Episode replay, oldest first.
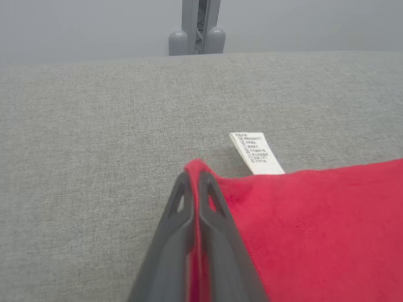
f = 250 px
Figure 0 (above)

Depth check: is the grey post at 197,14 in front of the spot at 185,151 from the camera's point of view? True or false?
false
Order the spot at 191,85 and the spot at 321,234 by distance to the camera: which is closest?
the spot at 321,234
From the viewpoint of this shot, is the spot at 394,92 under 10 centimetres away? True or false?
false
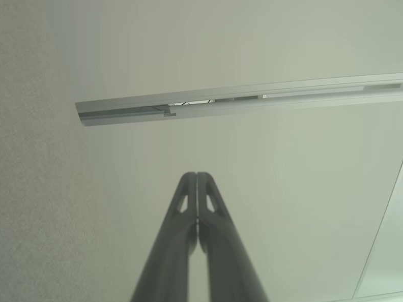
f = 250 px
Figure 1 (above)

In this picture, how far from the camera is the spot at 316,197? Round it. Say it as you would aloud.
seventy-two centimetres
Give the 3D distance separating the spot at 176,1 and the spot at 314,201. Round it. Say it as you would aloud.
sixty-two centimetres
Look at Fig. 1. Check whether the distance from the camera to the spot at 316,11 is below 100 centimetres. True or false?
true
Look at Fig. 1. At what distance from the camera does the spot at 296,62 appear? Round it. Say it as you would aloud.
fifty-two centimetres
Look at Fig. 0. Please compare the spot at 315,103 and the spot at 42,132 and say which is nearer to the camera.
the spot at 42,132
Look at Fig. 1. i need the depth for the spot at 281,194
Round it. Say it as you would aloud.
seventy-one centimetres
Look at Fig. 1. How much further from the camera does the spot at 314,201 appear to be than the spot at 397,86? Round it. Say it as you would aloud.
sixteen centimetres
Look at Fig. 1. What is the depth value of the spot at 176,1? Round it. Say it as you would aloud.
forty-seven centimetres
